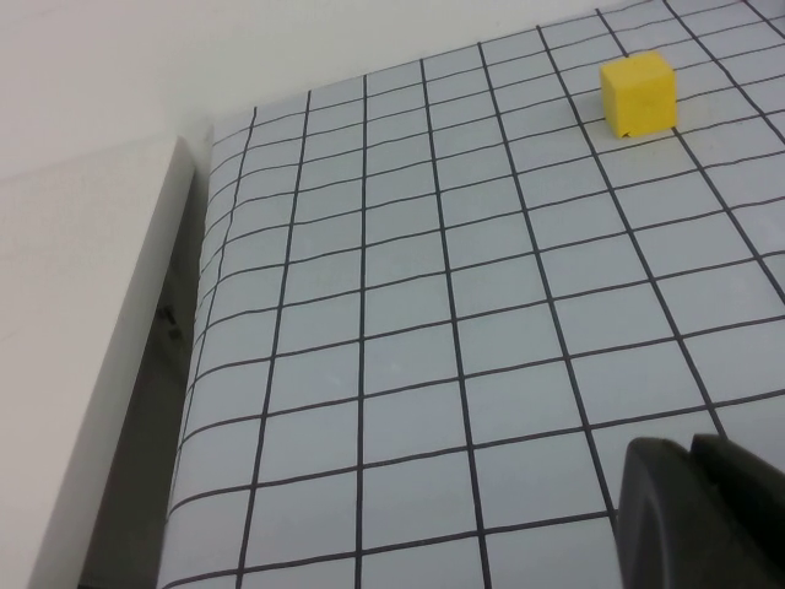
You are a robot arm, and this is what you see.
Is the breadth of the yellow cube smaller than 8 cm? (Y/N) Y
Can you tell how far the yellow cube is from the camera? Give it in centimetres. Answer in a sentence. Relative to the camera, the yellow cube sits at a depth of 44.0 cm.
